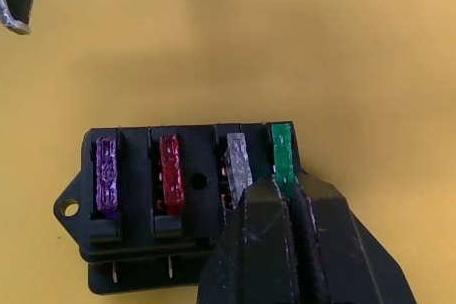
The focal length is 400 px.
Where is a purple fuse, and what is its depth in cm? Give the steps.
Location: (106, 146)
Edges: (105, 138), (107, 216)
Apparent size = √((107 − 105)² + (216 − 138)²) = 78 px
Physical size ≈ 2.3 cm
Distance from the camera = focal length × physical size / apparent size = 400 × 2.3 / 78 = 11.8 cm
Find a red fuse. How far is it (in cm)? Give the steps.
Location: (168, 142)
Edges: (167, 136), (176, 213)
Apparent size = √((176 − 167)² + (213 − 136)²) = 78 px
Physical size ≈ 2.3 cm
Distance from the camera = focal length × physical size / apparent size = 400 × 2.3 / 78 = 11.8 cm
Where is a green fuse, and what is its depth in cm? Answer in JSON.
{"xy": [282, 131], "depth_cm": 10.4}
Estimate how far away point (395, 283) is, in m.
0.06
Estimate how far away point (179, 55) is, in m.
0.15
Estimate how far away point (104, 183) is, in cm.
10.7
